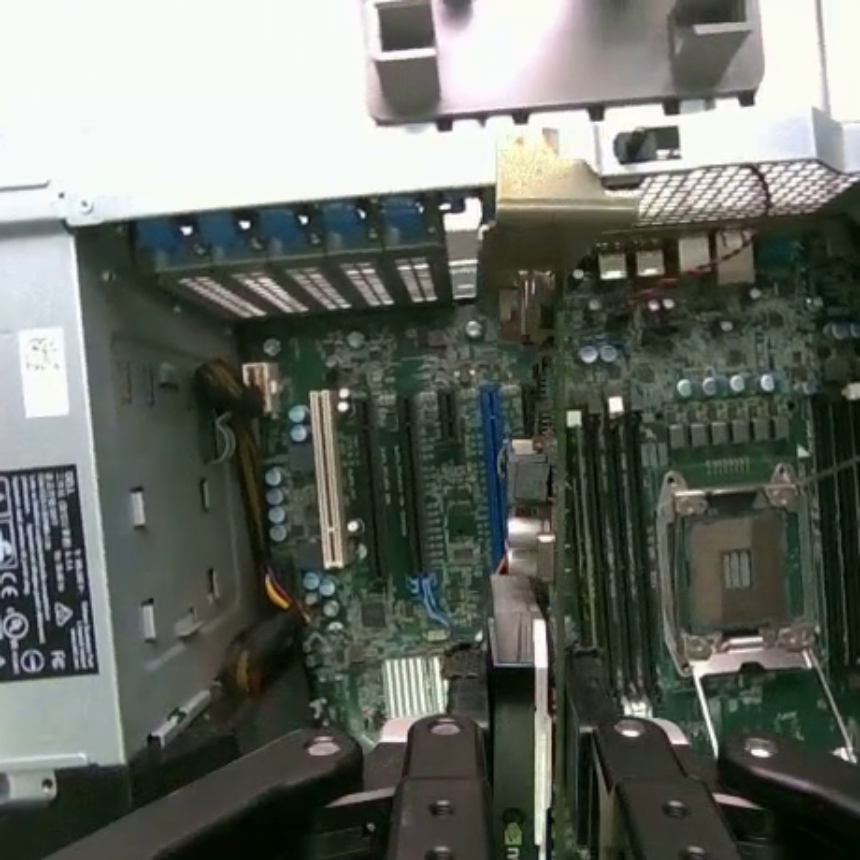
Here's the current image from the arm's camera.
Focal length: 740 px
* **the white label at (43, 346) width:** 1.4 centimetres
